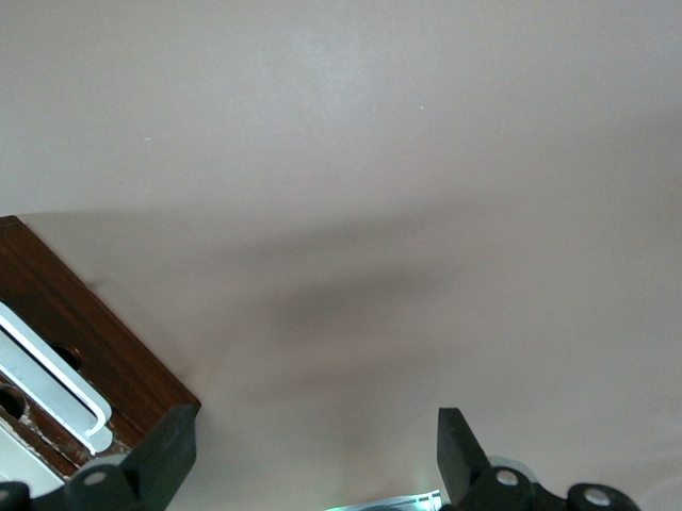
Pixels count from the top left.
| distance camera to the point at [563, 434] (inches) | 25.9 |
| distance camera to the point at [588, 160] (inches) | 20.7 |
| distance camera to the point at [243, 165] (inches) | 20.2 |
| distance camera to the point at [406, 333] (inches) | 23.3 |
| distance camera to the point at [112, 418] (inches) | 17.9 |
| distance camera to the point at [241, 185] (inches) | 20.5 |
